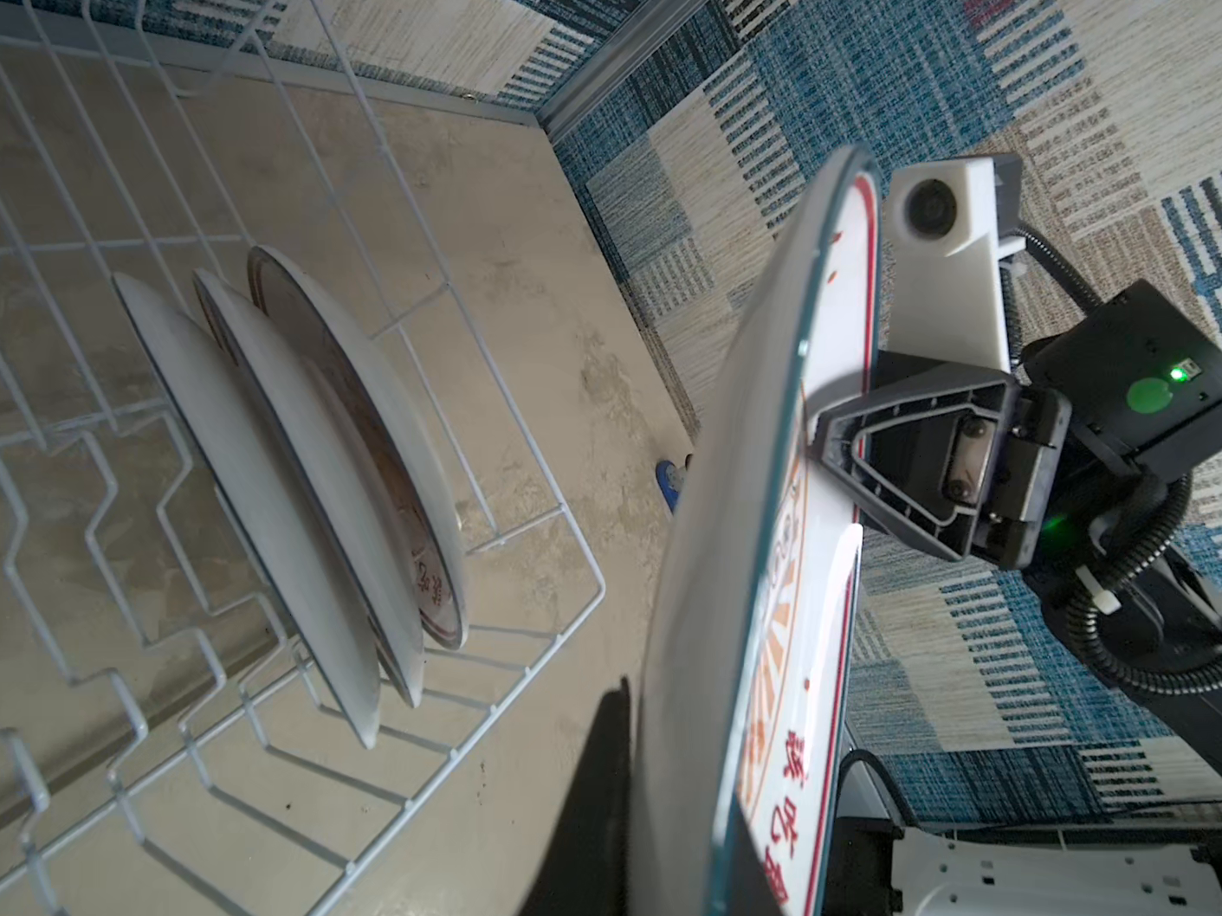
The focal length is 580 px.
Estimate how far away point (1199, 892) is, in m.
0.349
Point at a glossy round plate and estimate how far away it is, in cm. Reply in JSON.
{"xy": [206, 386], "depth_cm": 17.3}
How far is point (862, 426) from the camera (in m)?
0.186
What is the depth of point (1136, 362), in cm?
24.4
